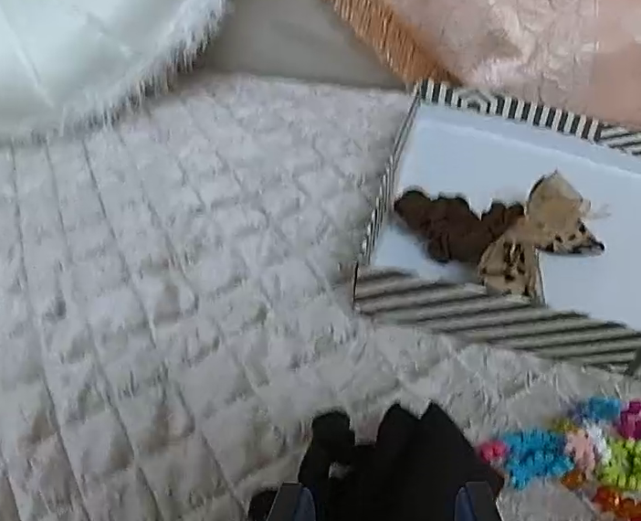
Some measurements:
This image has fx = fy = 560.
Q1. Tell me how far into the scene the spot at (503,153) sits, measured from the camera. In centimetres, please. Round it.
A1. 41

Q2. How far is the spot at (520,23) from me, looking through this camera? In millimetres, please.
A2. 447

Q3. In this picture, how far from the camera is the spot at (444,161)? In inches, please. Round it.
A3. 16

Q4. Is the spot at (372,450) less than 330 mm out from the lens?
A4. Yes.

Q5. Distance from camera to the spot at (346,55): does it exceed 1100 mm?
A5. No.

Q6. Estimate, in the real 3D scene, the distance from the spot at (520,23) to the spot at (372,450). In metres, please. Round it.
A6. 0.41

